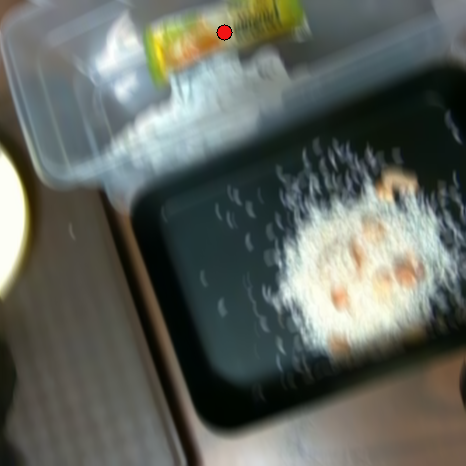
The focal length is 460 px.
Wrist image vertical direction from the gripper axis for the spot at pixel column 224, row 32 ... up
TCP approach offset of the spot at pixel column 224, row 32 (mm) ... 322
